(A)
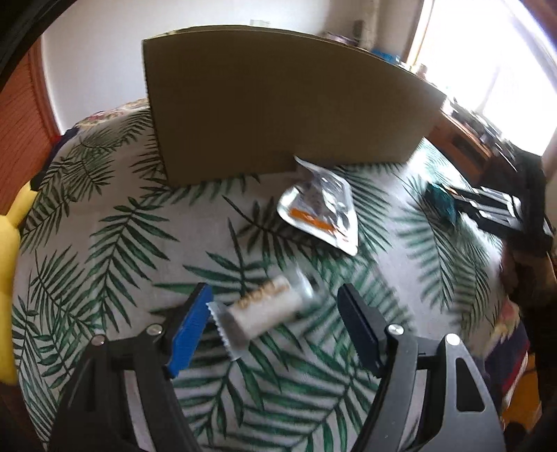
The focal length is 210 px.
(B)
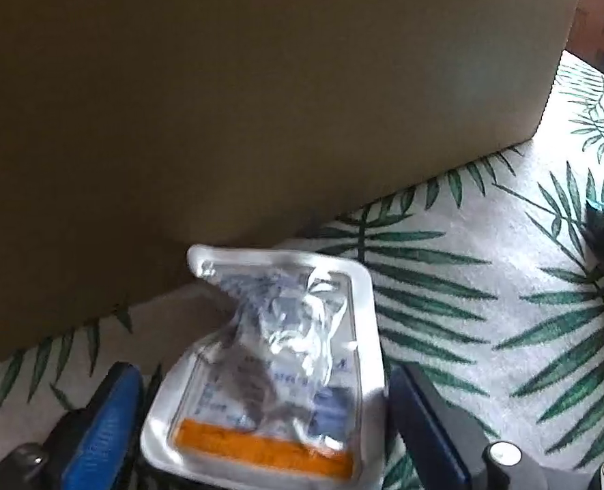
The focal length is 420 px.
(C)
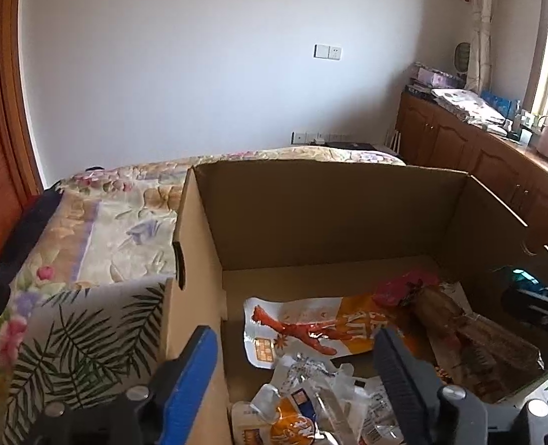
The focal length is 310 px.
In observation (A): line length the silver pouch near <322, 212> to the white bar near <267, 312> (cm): 8.5
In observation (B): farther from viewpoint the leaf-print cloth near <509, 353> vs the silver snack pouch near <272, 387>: leaf-print cloth
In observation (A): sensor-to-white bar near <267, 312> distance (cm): 10.7
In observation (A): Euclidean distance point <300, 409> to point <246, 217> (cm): 13.6
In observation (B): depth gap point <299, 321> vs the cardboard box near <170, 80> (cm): 3.4
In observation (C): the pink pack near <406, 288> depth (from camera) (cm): 28.8
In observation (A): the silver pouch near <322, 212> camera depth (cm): 15.7
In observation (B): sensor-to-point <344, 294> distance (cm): 14.0
